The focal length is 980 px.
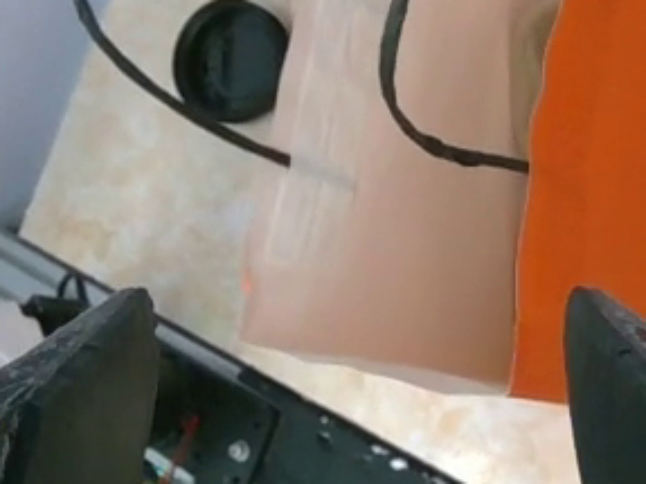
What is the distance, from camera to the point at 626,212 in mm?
367

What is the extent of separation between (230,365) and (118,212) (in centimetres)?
18.4

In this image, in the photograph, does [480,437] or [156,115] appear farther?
[156,115]

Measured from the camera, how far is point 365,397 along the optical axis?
63.9 cm

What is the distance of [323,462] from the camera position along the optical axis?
64.6 cm

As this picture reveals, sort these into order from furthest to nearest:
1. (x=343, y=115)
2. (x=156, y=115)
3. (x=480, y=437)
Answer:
(x=156, y=115), (x=480, y=437), (x=343, y=115)

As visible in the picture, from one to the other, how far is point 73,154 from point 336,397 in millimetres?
358

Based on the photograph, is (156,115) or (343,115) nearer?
(343,115)

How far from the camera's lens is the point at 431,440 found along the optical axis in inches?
23.82

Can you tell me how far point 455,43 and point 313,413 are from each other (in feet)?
0.968

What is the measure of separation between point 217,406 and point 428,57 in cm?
35.2

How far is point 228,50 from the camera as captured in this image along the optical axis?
732 mm

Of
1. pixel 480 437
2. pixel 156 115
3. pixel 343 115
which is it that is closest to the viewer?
pixel 343 115

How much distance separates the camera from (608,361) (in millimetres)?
121

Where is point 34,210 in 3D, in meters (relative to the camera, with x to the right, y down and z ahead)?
(-0.253, -0.029, 0.880)

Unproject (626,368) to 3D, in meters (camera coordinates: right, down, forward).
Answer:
(0.036, 0.015, 0.113)

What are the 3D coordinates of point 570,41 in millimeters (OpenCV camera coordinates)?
(82, -66, 315)

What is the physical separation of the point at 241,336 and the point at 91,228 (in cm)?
50.9

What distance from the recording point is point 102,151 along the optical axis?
0.842 metres

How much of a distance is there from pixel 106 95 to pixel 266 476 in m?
0.369

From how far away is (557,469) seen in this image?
0.554m

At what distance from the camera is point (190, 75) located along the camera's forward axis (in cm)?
74.2
